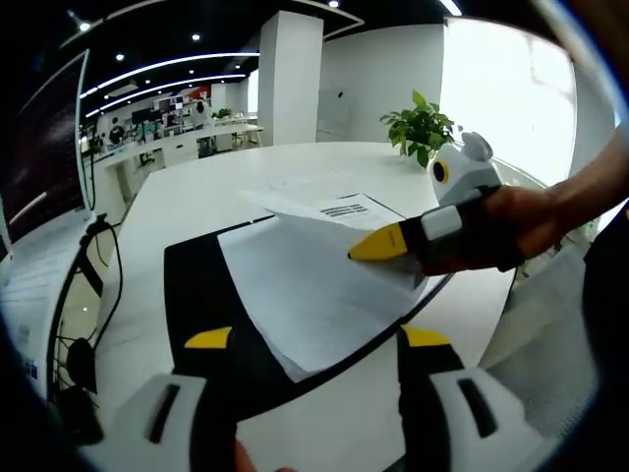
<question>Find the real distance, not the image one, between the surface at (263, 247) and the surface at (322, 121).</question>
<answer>Just about 365.4 centimeters.</answer>
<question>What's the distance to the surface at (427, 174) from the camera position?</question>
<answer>82.2 centimeters from the camera.</answer>
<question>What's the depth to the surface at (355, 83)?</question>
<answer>Its depth is about 252.5 centimeters.</answer>
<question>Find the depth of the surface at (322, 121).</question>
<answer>333.0 centimeters from the camera.</answer>
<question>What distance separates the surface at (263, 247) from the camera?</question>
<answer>Estimated at 33.4 centimeters.</answer>
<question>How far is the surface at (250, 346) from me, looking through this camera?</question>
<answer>The surface at (250, 346) sits about 19.5 centimeters away.</answer>
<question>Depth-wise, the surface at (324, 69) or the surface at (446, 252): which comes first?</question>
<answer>Looks like the surface at (446, 252).</answer>
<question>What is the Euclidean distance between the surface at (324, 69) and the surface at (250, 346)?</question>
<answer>Roughly 406.9 centimeters.</answer>
